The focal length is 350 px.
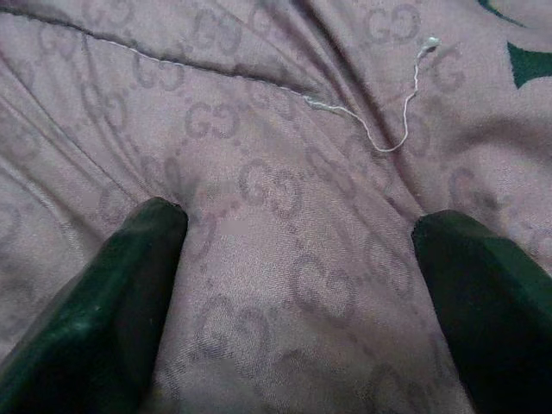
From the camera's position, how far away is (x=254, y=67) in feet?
0.333

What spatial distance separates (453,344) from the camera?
78mm

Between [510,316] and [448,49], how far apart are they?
69 mm

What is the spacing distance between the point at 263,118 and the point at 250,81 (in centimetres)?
1.3

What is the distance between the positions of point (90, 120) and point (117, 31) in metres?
0.027

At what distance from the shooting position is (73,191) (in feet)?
0.307

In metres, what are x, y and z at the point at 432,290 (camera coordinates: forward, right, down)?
(0.086, 0.039, 0.021)

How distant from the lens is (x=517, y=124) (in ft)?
0.297

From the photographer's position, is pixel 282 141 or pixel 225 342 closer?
pixel 225 342

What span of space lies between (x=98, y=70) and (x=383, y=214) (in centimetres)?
9.0

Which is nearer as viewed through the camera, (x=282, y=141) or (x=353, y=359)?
(x=353, y=359)

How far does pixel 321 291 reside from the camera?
3.00 inches

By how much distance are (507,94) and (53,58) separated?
0.126m

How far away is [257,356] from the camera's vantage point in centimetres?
6.9

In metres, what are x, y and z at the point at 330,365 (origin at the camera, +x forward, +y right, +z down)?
(0.070, 0.011, 0.032)

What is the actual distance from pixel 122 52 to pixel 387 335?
10.4 cm

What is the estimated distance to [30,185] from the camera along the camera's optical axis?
93 mm

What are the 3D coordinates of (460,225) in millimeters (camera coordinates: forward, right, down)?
(80, 42, 5)

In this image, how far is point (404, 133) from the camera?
98 millimetres

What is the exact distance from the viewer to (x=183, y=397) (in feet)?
0.224

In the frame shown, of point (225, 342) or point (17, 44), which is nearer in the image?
point (225, 342)
